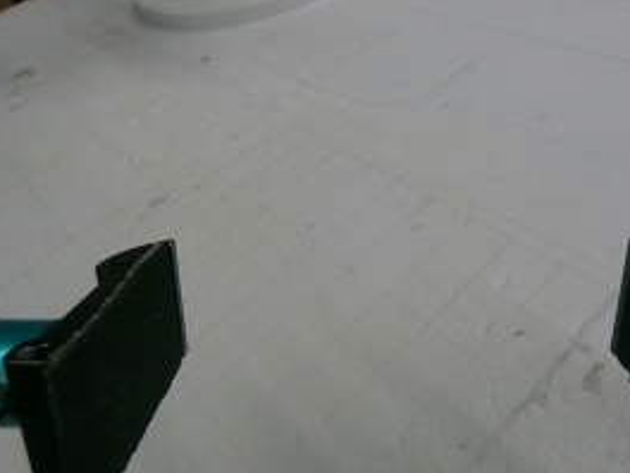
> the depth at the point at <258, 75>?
32.4 cm
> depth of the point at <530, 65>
26.7 cm
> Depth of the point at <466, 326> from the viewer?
16.9 cm
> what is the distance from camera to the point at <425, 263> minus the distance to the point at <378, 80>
-9.8 cm
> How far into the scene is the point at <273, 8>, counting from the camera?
38.2 cm
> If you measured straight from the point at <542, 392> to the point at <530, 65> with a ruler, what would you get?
18.6 cm
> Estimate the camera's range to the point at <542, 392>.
14.7 cm
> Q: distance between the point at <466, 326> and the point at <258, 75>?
21.9 cm
